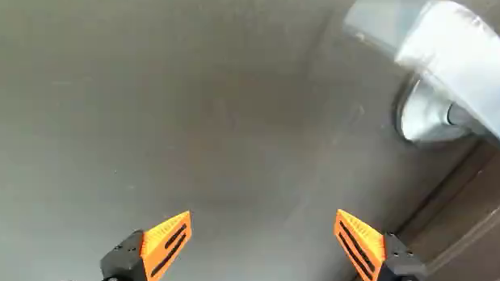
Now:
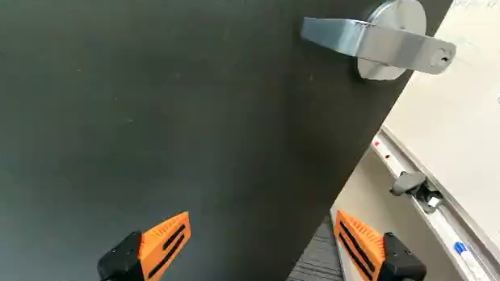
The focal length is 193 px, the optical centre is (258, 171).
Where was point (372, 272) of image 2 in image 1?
on the gripper
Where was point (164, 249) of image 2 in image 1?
on the gripper
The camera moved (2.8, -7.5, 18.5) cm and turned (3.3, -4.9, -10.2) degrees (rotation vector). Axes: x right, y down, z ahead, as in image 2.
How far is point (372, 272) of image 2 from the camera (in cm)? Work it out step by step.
Match in image 1: it moves with the camera, so can't triangulate
Estimated depth ~ 12.3 cm
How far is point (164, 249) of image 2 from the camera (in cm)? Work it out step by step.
Match in image 1: it moves with the camera, so can't triangulate
Estimated depth ~ 14.4 cm
